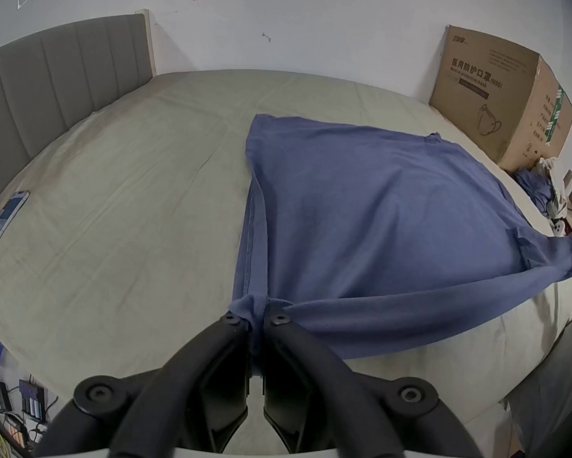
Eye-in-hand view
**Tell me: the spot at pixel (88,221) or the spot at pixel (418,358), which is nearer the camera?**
the spot at pixel (418,358)

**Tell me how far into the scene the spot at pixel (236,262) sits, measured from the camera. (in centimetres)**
20.4 cm

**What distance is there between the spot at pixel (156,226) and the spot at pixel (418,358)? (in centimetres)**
31.0 cm

